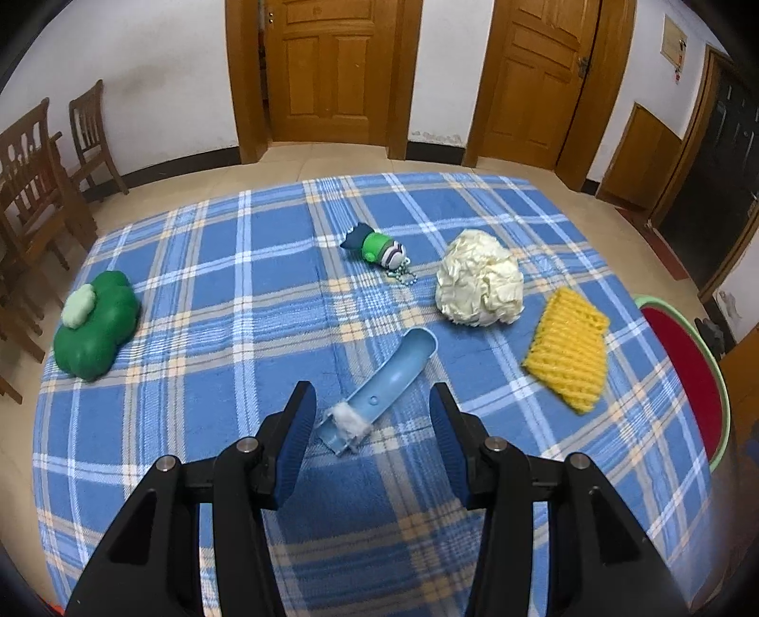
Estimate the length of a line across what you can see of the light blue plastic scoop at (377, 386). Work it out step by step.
Real size ≈ 7.7 cm
Endpoints: (325, 446), (428, 329)
Size in pixels = √((428 - 325)² + (446 - 329)²) = 156 px
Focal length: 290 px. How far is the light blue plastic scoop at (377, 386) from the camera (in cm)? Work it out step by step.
Depth = focal length · real size / size in pixels = 290 · 7.7 / 156 = 14.3 cm
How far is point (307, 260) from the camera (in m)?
0.207
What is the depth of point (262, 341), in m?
0.165
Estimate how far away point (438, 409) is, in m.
0.102
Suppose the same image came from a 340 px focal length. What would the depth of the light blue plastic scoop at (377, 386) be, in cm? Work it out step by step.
Depth = focal length · real size / size in pixels = 340 · 7.7 / 156 = 16.8 cm
